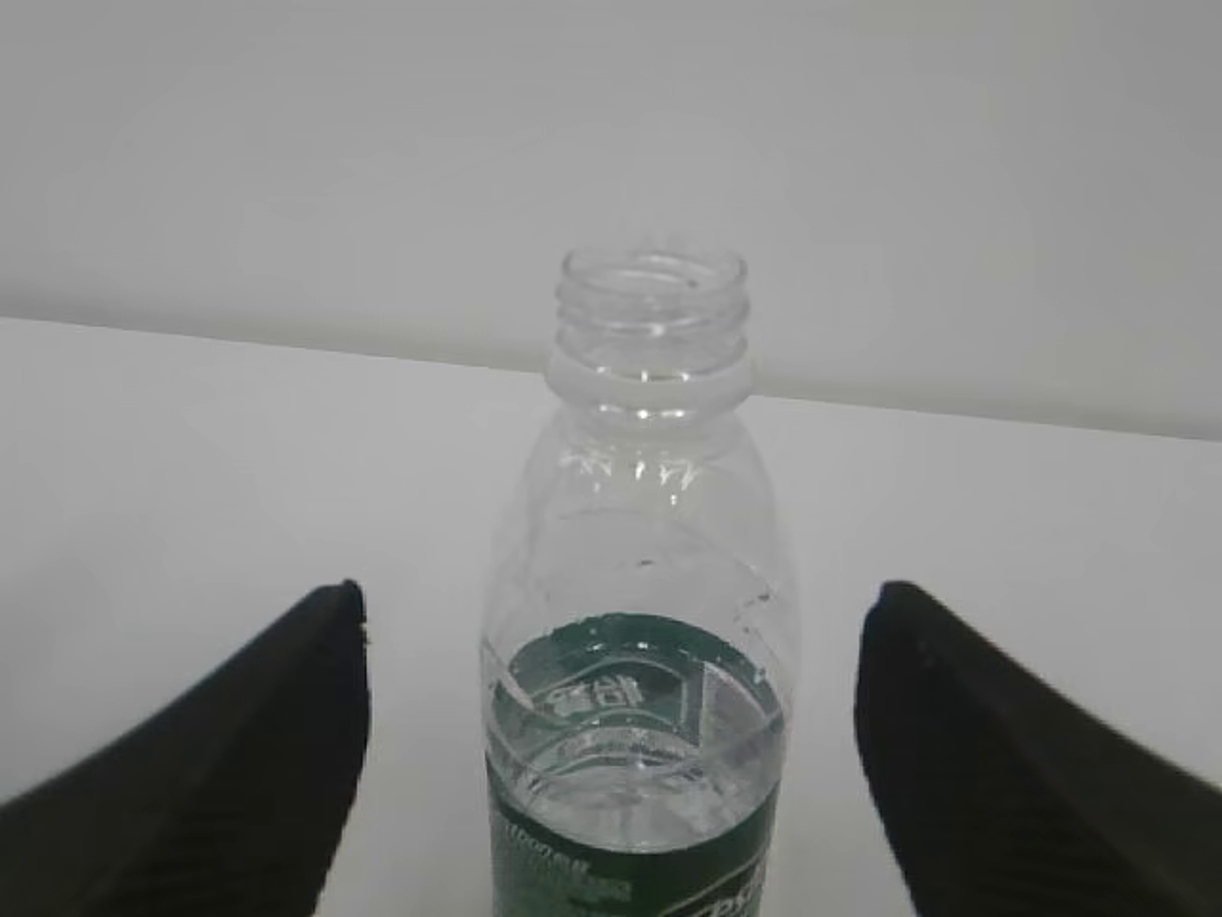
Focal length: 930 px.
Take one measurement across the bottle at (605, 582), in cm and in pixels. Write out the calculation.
Real size ≈ 11.0 cm
Endpoints: (489, 582), (793, 582)
Size in the image = 793 - 489 = 304 px
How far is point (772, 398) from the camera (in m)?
0.457
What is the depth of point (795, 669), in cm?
30.5
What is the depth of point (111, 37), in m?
0.429
